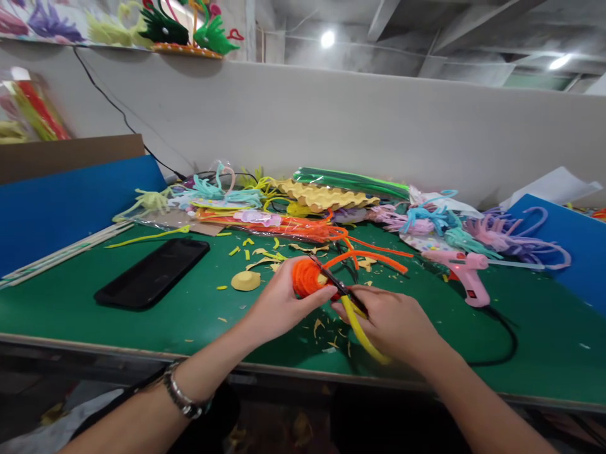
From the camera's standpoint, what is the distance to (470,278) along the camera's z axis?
32.2 centimetres

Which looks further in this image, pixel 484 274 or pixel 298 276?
pixel 484 274

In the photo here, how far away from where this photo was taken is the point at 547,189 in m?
0.46

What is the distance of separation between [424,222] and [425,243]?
0.07 meters

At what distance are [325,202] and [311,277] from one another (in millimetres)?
284

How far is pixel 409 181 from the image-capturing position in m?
0.64

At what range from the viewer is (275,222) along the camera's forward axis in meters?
0.45

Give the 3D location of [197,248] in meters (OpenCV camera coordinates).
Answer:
(-0.195, 0.053, 0.368)

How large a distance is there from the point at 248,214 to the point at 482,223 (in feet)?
1.78

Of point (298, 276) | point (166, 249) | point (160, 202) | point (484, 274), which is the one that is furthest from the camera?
point (160, 202)

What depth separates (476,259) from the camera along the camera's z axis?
309 mm

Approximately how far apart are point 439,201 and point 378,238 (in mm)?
202

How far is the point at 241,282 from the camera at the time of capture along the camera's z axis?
30.3cm

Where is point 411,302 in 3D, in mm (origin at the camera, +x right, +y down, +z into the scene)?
(121, 111, 224)

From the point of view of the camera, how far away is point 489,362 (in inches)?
10.25

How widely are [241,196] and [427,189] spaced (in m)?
0.58

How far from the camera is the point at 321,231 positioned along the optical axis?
0.40 m

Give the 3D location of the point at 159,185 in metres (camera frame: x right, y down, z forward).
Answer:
(-0.384, -0.146, 0.530)

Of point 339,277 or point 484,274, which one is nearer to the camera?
point 339,277

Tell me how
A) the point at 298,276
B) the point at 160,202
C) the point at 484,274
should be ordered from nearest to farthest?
the point at 298,276, the point at 484,274, the point at 160,202

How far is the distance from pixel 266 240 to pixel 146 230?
0.838 ft

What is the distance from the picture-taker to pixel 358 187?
1.756 feet

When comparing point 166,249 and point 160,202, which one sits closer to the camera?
point 166,249
